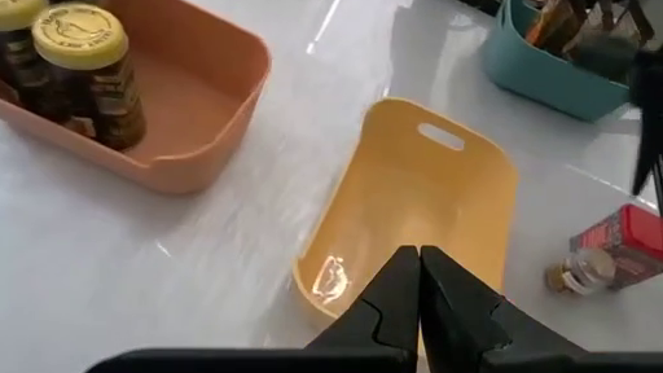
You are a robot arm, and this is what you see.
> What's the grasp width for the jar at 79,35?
A gripper closing on the jar at 79,35 needs an opening of about 5.0 cm.
